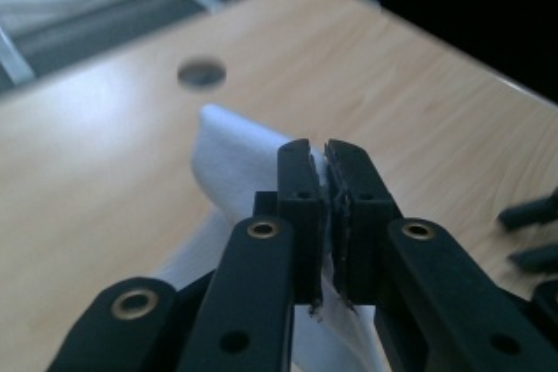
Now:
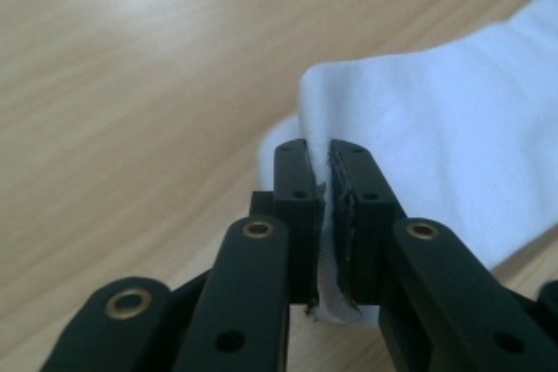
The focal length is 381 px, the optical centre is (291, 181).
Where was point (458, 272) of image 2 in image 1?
on the gripper
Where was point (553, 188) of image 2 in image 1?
out of view
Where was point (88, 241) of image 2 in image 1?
out of view
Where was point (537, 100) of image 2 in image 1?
out of view
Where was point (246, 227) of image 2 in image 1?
on the gripper
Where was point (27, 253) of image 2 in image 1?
out of view
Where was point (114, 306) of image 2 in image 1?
on the gripper
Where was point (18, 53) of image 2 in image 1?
out of view
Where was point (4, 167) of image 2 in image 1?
out of view
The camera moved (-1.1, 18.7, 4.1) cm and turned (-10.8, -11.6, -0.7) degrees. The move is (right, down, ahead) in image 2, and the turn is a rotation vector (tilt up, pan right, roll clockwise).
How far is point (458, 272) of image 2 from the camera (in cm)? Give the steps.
Same point in image 1: it moves with the camera, so can't triangulate
Depth ≈ 6.4 cm
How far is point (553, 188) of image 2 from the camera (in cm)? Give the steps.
Same point in image 1: out of view, so can't triangulate
Depth ≈ 13.1 cm
